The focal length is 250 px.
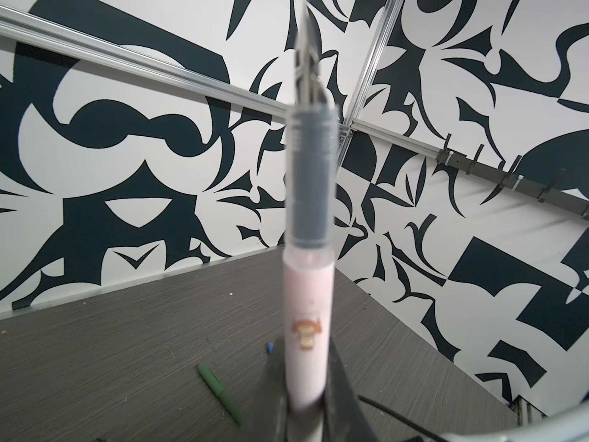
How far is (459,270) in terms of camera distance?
0.67 meters

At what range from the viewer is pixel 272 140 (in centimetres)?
67.4

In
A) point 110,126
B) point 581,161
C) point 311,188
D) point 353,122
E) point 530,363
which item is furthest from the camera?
point 353,122

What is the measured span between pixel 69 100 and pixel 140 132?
0.10 m

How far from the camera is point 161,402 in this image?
38.1 centimetres

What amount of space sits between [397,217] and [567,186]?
0.38 m

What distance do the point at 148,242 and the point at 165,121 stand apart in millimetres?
252

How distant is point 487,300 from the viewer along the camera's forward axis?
2.085ft

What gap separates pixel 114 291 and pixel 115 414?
9.05 inches

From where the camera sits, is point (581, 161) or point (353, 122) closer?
point (581, 161)

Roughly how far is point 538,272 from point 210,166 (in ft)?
2.64

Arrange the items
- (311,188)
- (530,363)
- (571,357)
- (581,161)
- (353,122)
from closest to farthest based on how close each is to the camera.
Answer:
1. (311,188)
2. (581,161)
3. (571,357)
4. (530,363)
5. (353,122)

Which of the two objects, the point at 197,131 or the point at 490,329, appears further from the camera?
the point at 490,329

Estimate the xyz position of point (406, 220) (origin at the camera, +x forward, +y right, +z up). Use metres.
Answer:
(0.753, 0.350, 0.002)

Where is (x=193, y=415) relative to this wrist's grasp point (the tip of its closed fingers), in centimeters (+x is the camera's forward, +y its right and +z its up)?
(28.3, -15.1, -22.0)

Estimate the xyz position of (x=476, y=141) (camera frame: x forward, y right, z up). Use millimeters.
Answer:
(615, 472, 193)

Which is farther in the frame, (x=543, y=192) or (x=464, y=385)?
(x=464, y=385)

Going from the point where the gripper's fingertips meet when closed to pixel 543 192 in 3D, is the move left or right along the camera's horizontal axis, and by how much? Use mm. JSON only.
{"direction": "right", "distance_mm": 543}

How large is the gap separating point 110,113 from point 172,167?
5.32 inches

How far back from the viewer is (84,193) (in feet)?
1.45

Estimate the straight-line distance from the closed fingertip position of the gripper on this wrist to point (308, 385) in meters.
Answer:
0.04

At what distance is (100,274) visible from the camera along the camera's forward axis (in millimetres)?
520

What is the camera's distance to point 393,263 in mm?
795

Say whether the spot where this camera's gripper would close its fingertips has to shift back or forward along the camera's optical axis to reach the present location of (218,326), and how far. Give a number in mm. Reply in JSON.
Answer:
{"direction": "forward", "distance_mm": 423}

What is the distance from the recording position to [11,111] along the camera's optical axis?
34.0 cm

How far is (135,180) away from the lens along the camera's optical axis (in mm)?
486

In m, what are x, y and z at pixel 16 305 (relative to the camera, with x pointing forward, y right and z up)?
(0.447, -0.478, -0.135)
